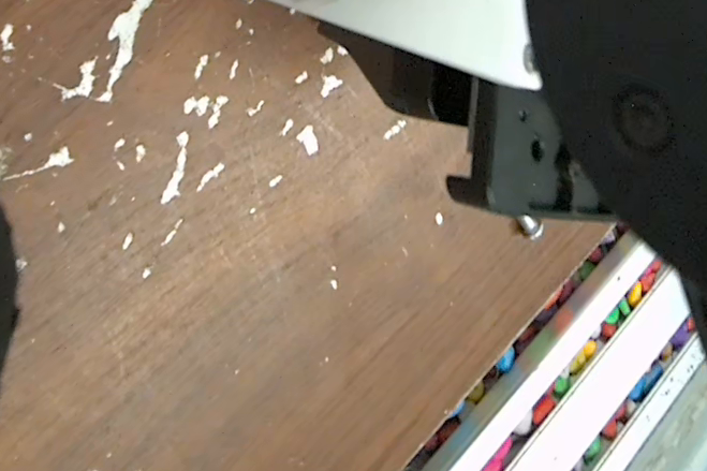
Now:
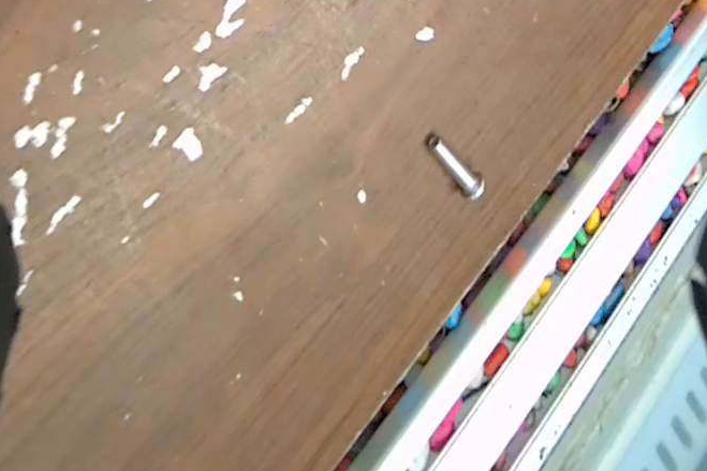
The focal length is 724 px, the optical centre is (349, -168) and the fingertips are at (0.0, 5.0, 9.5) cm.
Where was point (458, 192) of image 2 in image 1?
[520, 233]
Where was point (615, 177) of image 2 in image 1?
[655, 255]
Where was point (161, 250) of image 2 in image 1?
[279, 226]
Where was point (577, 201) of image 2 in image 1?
[622, 269]
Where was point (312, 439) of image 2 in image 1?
[382, 438]
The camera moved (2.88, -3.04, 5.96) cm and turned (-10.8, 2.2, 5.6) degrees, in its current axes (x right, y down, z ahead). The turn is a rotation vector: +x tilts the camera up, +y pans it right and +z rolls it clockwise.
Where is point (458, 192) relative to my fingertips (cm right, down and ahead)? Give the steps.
Same point in image 1: (520, 233)
Lens distortion: small
Without the rotation = (520, 233) rotated by (10.8, -2.2, -5.6) degrees = (508, 52)
Shift in y = 52 - 192 = -140 px
Pixels from centre = 52 - (-168) = 220 px
Depth = (focal length * move down - pixels from centre * move ahead) / shift = (724 * (-3.04) - 220 * 5.96) / (-140) = (-2200.96 - 1311.2) / (-140) = -3512.16 / (-140) = 25.1 cm
Right of the camera: about 3.8 cm
Down from the camera: about 11.7 cm
Offset = (right, down, depth) - fingertips = (3.8, 11.7, 25.1) - (0.0, 5.0, 9.5) = (3.8, 6.7, 15.6) cm
Between the fingers? no
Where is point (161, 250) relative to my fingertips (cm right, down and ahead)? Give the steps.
Same point in image 1: (279, 226)
Lens distortion: small
Without the rotation = (279, 226) rotated by (10.8, -2.2, -5.6) degrees = (287, 71)
Shift in y = 71 - 250 = -179 px
Pixels from centre = 71 - (-168) = 239 px
Depth = (focal length * move down - pixels from centre * move ahead) / shift = (724 * (-3.04) - 239 * 5.96) / (-179) = (-2200.96 - 1424.44) / (-179) = -3625.4 / (-179) = 20.3 cm
Right of the camera: about -5.3 cm
Down from the camera: about 11.0 cm
Offset = (right, down, depth) - fingertips = (-5.3, 11.0, 20.3) - (0.0, 5.0, 9.5) = (-5.3, 6.0, 10.8) cm
Between the fingers? no
